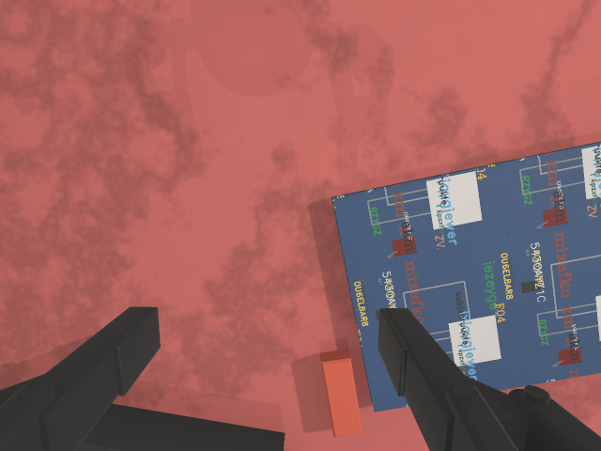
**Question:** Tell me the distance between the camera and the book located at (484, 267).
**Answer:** Around 0.203 meters.

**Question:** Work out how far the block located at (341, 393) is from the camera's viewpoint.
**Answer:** Around 0.212 meters.

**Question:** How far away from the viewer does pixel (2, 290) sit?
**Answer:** Around 0.222 meters.

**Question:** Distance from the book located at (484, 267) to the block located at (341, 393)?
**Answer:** Around 0.116 meters.

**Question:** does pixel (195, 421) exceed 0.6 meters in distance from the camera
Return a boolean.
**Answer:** False

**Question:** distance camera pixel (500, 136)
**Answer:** Around 0.202 meters.

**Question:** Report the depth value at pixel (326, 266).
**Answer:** Around 0.215 meters.

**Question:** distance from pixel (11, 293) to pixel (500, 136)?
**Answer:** Around 0.324 meters.

